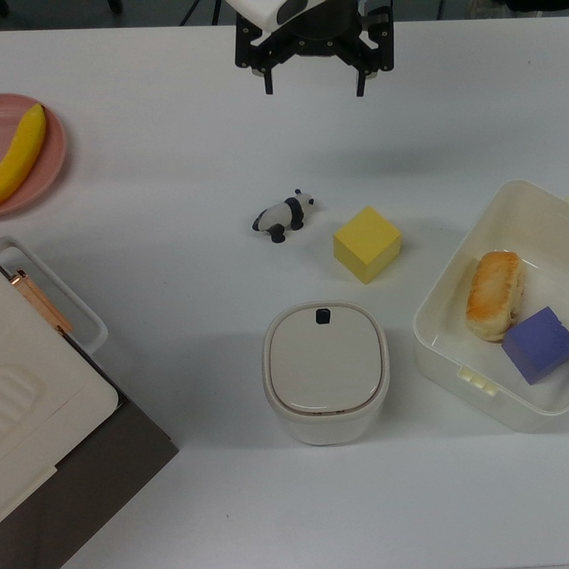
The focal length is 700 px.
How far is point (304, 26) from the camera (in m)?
0.588
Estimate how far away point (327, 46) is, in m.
0.637
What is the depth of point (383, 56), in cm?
66.3
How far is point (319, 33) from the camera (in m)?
0.595
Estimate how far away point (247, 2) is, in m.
0.515
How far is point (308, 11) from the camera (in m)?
0.571
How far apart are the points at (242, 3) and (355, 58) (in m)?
0.161
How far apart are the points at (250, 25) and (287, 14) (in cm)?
10.4
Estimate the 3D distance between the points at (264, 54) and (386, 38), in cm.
12.1
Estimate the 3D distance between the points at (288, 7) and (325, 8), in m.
0.053
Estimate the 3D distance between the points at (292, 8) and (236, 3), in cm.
4.1
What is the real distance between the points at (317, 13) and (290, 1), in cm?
5.6
